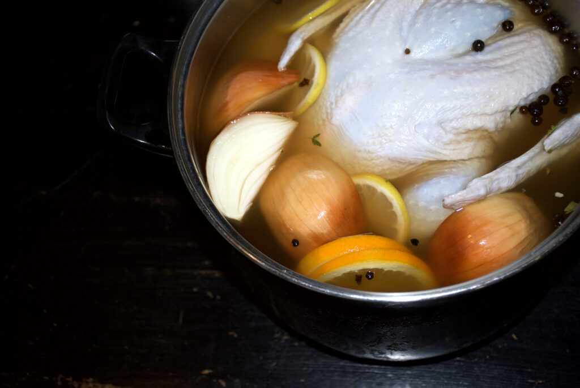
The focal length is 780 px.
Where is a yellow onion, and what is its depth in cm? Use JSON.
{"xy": [485, 237], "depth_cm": 51.1}
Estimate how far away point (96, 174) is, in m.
0.70
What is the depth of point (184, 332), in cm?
63.5
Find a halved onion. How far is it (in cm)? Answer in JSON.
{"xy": [244, 160], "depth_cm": 54.7}
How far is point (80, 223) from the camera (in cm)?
68.1
